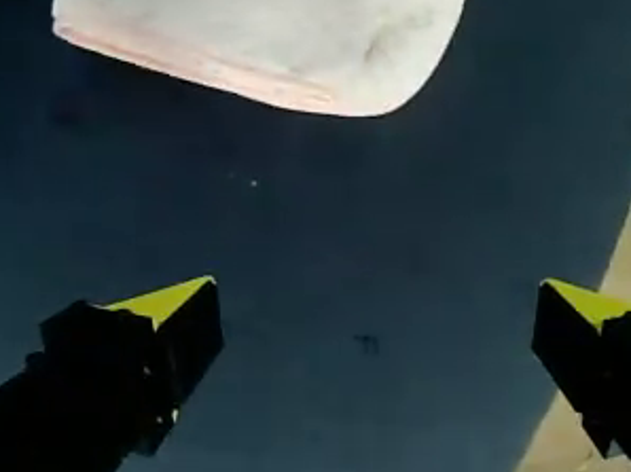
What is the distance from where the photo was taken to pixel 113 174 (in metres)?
0.232

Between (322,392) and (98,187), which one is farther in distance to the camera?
(322,392)

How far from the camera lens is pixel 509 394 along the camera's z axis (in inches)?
12.77

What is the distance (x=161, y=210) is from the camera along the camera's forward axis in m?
0.242

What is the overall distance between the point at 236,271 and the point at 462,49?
0.624 ft

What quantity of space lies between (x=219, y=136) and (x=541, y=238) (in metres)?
0.225

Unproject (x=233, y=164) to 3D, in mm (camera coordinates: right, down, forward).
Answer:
(-45, -38, 242)

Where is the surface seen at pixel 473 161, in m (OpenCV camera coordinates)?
(0.098, -0.045, 0.264)

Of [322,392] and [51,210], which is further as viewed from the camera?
[322,392]

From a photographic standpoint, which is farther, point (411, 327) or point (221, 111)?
point (411, 327)

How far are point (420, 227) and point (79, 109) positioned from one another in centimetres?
21.4

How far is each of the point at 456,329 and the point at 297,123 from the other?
0.574 ft

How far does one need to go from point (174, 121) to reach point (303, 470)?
261 millimetres

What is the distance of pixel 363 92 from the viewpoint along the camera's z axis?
232 mm

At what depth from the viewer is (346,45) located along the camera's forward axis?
0.703 ft

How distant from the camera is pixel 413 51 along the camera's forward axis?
0.234m

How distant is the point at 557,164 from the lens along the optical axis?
275 mm

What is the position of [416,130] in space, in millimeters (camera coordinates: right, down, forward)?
(59, -62, 252)

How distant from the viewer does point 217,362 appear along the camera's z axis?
0.895ft

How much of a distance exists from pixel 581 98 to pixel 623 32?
0.240 ft

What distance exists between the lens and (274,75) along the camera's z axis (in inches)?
8.06
